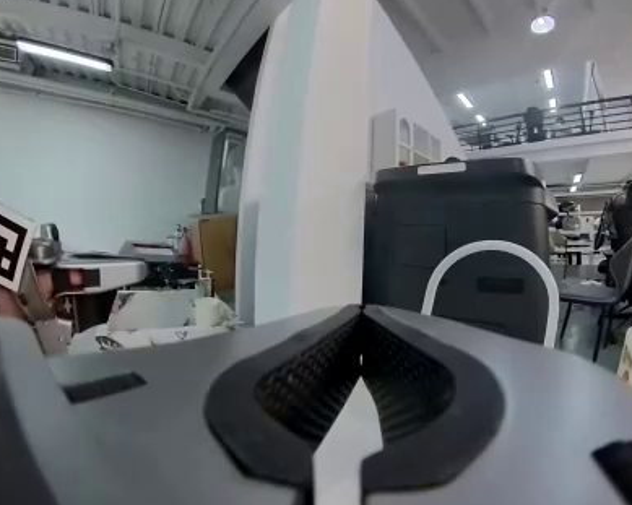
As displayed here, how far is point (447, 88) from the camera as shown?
13.309 feet

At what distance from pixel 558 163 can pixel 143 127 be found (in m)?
7.30

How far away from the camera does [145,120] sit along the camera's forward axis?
3.06 metres

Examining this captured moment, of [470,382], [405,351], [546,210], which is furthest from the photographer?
[546,210]

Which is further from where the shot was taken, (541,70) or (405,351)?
(541,70)

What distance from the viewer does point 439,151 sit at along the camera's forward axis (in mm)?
2252

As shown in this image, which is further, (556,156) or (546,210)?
(556,156)

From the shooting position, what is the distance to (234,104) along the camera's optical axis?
281.8cm

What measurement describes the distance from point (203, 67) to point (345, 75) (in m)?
2.46

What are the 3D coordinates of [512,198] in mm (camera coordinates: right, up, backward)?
(487, 112, -483)

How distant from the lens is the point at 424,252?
64.6cm

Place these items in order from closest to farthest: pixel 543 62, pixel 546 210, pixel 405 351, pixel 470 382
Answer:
pixel 470 382, pixel 405 351, pixel 546 210, pixel 543 62

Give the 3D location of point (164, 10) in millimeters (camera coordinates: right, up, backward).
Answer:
(-1512, 2001, -1420)

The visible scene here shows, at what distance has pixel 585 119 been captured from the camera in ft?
7.96

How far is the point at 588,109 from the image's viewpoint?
234.4 cm

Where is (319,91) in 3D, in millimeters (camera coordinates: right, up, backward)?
(-5, 410, -550)

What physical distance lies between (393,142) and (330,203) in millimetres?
1577

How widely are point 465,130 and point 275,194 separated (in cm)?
578.3

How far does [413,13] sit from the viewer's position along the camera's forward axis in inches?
113.15

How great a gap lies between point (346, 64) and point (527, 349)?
0.79 m

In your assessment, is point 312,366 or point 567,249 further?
point 567,249

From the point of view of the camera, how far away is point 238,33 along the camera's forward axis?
150.8 centimetres

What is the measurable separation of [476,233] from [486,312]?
0.21 metres
